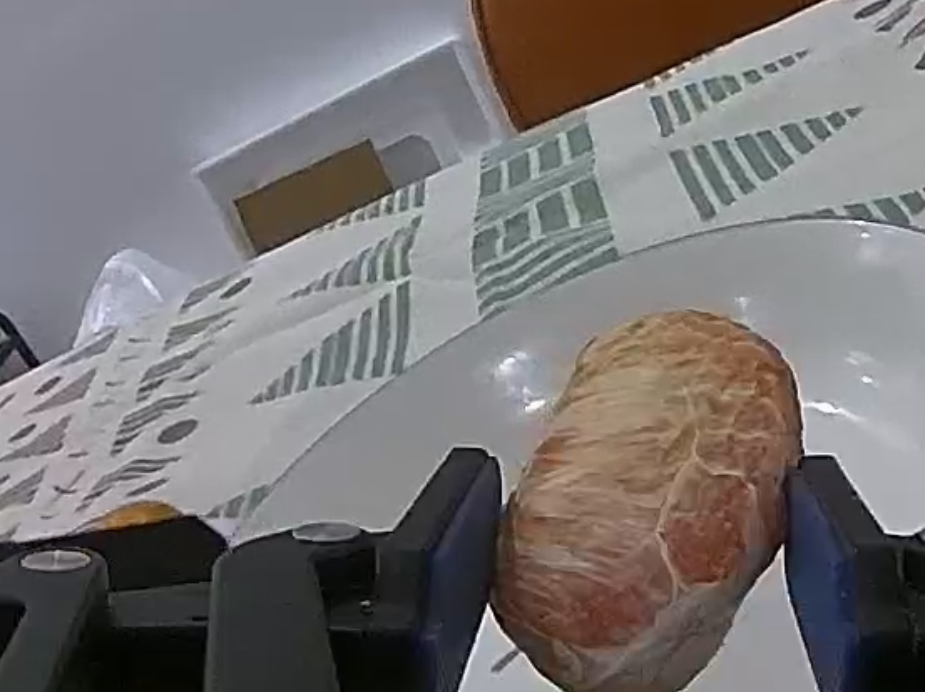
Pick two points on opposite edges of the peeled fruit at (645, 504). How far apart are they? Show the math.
Physical size ≈ 2.7 cm
Edge pixels: (532, 453), (769, 561)
Size in the image = √((769 − 532)² + (561 − 453)²) = 260 px
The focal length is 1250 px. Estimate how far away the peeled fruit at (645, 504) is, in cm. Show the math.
Distance from the camera = focal length × physical size / size in the image = 1250 × 2.7 / 260 = 13.0 cm
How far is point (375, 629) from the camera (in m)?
0.091
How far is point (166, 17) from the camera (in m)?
1.740
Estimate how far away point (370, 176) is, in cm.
180.4
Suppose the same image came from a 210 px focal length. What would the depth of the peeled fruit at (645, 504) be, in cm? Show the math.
Distance from the camera = focal length × physical size / size in the image = 210 × 2.7 / 260 = 2.2 cm
